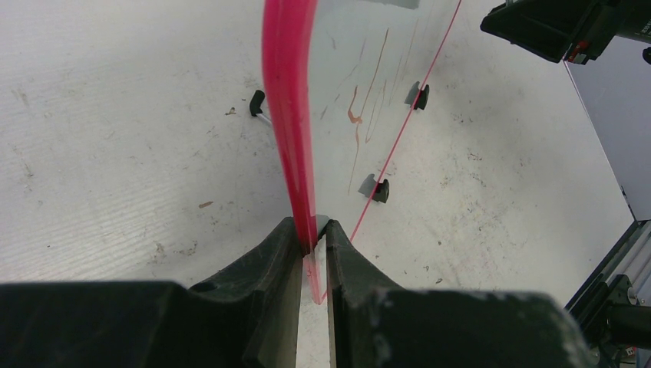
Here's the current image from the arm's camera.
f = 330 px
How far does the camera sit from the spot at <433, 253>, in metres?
0.396
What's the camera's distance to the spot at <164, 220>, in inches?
10.8
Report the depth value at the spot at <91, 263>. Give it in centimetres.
24.6
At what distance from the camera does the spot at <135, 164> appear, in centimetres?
27.1
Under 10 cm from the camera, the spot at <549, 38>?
No.
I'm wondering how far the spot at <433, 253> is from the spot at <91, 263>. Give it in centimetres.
34.0
